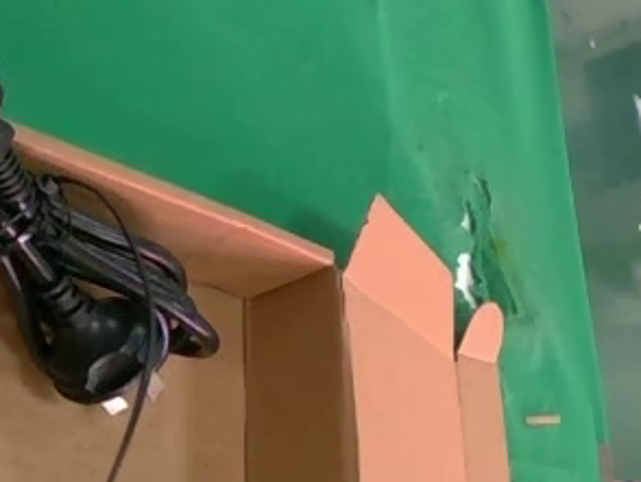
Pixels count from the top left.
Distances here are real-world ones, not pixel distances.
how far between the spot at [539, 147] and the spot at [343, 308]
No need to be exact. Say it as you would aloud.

Four hundred one millimetres.

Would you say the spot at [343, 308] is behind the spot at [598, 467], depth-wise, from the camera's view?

No.

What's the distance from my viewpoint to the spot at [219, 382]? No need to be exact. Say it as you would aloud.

Three hundred fifty-one millimetres.

